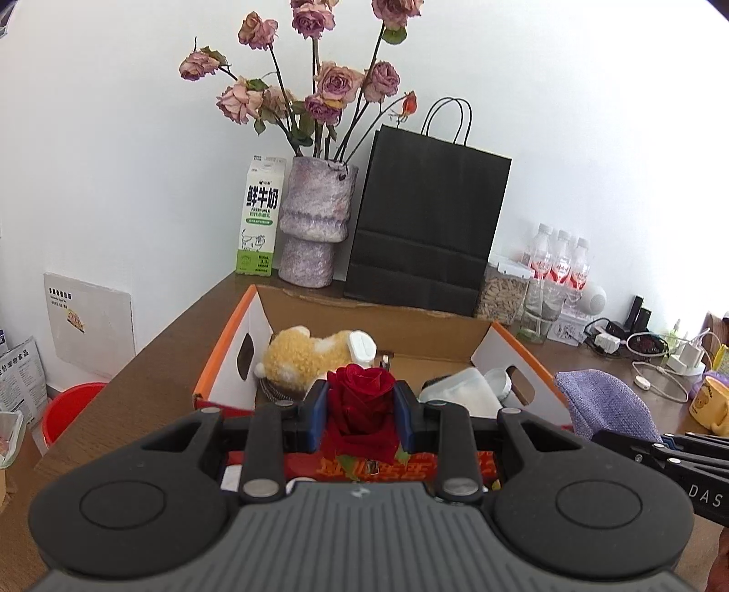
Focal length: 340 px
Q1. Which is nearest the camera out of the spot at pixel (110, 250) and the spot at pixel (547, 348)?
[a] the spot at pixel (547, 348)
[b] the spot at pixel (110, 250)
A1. a

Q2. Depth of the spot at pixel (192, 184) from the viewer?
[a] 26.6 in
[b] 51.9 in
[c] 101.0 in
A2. a

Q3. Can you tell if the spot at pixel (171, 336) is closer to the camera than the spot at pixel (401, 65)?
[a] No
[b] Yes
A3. b

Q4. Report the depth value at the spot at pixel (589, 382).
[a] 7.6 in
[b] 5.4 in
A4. a

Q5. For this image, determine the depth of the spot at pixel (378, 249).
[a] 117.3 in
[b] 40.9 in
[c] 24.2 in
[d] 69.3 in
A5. c

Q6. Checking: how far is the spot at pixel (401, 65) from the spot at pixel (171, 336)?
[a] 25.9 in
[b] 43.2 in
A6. a

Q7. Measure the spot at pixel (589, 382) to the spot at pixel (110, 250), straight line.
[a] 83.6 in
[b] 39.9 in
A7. b

